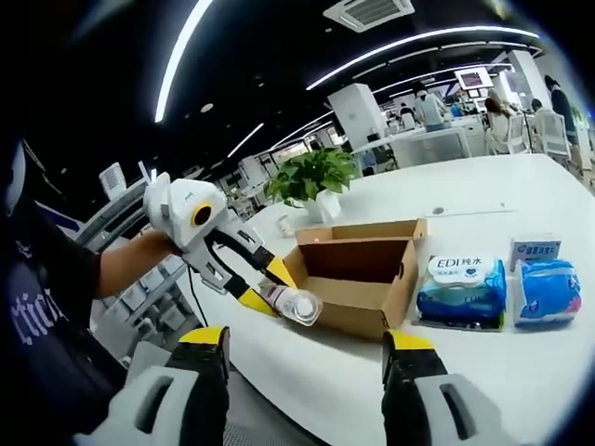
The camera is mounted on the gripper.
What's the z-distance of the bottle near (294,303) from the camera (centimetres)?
About 16.6 cm

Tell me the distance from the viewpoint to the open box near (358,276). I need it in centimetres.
About 41.6 cm

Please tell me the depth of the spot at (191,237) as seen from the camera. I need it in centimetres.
About 18.1 cm

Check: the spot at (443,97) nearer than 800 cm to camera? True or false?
True

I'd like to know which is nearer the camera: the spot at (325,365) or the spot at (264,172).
The spot at (325,365)

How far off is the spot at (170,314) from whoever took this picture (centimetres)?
About 178.4 cm

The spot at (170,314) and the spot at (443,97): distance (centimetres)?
About 733.1 cm

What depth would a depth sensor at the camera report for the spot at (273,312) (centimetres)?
About 20.0 cm

